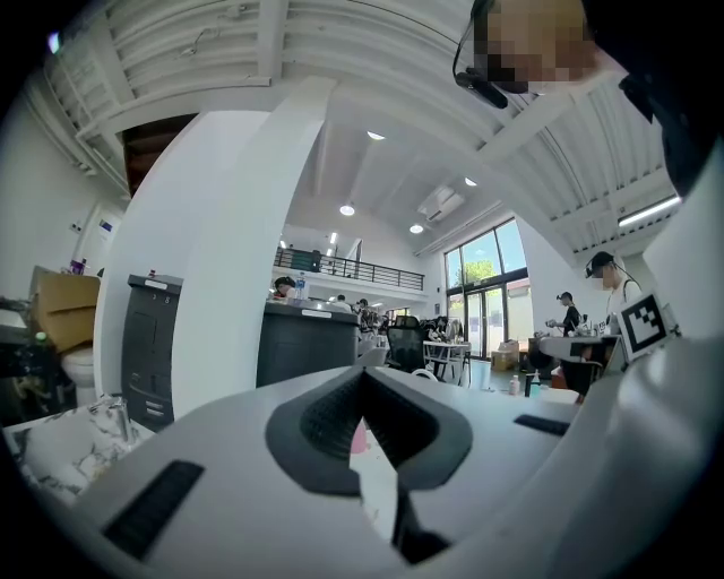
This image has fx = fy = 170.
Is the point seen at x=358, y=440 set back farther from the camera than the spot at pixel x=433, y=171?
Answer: no
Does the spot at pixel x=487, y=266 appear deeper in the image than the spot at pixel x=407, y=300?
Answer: no
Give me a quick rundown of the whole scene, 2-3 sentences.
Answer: It's a bright, white-walled indoor workspace with a high beamed ceiling, an upper level behind a dark railing, and tall windows with glass doors at the back. Several people in dark caps are around the room, with desks, an office chair and cardboard boxes about. Large dark grey bins stand near a white pillar on the left, and the gripper is in the foreground.
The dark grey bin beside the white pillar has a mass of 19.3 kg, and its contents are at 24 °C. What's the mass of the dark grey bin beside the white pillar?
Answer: The bin's mass is 19.3 kg.
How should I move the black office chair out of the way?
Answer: Push it slowly by the backrest.
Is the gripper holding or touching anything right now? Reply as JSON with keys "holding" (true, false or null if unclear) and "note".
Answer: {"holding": null, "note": "The dark jaws meet at the far end with a gap nearer the camera; something pink and white shows through the gap, but it's unclear whether they touch it."}
